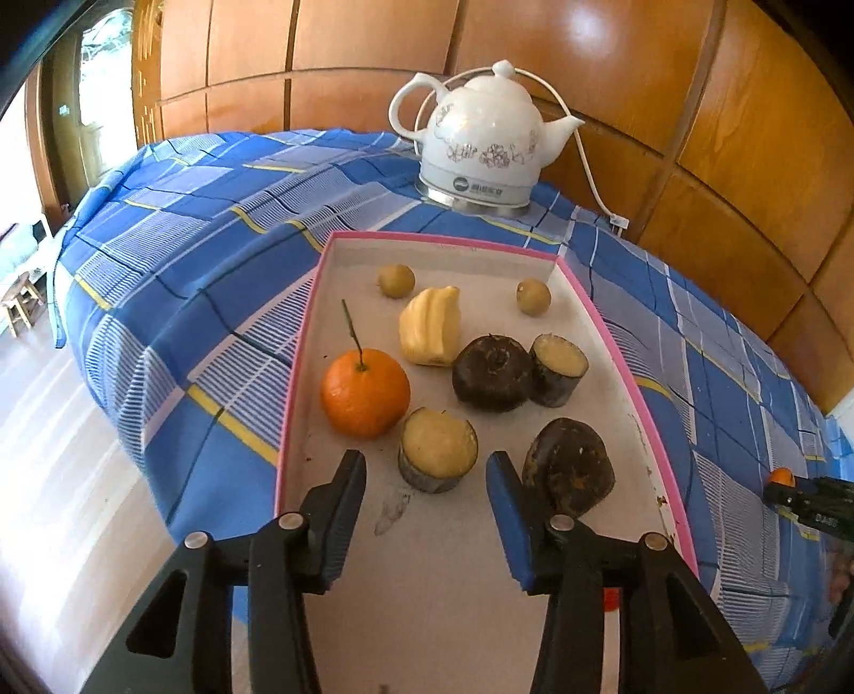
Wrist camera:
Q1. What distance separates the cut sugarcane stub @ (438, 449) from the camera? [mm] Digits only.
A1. 130

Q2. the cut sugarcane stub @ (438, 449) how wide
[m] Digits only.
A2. 0.032

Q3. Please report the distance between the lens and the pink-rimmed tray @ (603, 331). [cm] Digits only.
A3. 19.6

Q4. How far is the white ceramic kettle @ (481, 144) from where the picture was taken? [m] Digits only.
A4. 0.283

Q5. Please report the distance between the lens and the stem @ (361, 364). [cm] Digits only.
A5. 13.7

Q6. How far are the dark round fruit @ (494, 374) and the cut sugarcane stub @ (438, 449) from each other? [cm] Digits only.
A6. 5.3

